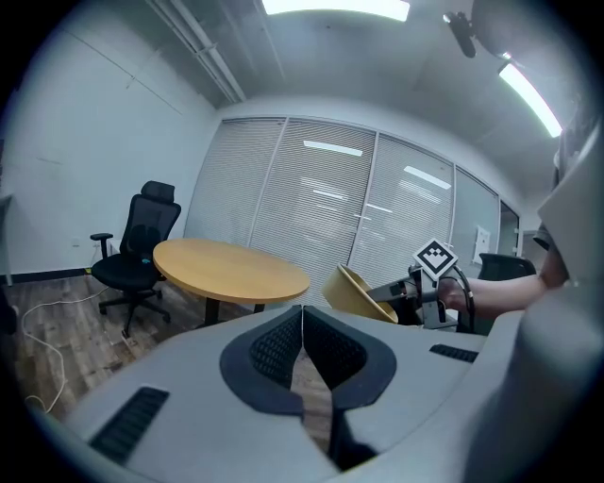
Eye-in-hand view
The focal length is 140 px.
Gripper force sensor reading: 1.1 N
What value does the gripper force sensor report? The gripper force sensor reports 1.1 N.
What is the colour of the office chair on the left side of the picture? Black
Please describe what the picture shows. The picture shows an office-like room with a wooden table, a black wheeled chair and glass partitions with blinds, viewed from behind a gripper's jaws, while a person's arm and a second device appear beside a tan container on the right.
Let me know the depth of the container at (356,295). Give it in metres. Approx. 0.17 meters
How far is point (301,228) from me, looking through this camera? Give it in metres. Approx. 1.51 meters
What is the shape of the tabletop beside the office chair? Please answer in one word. Round
